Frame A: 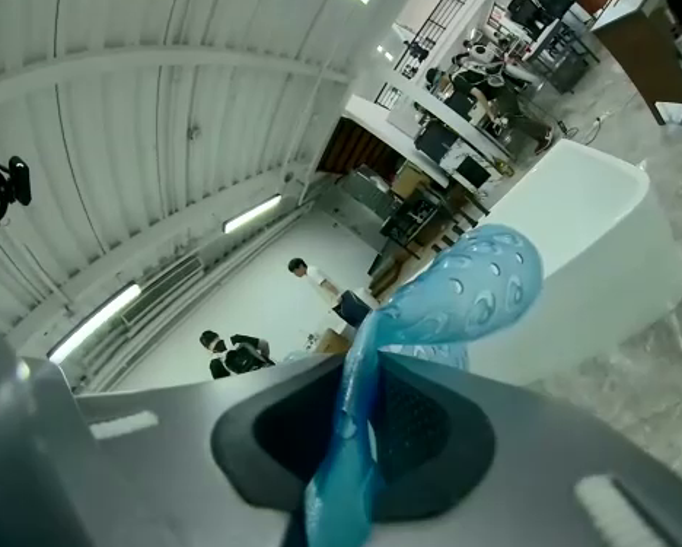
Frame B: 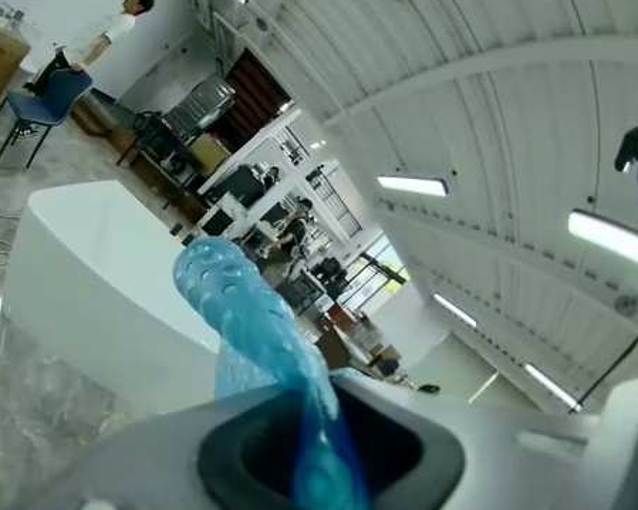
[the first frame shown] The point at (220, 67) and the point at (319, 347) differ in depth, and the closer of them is the point at (220, 67).
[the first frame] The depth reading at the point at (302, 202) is 5.72 meters.
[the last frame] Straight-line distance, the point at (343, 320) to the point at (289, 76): 5.80 meters.
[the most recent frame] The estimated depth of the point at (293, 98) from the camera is 3.78 meters.
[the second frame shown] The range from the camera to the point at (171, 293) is 0.96 meters.
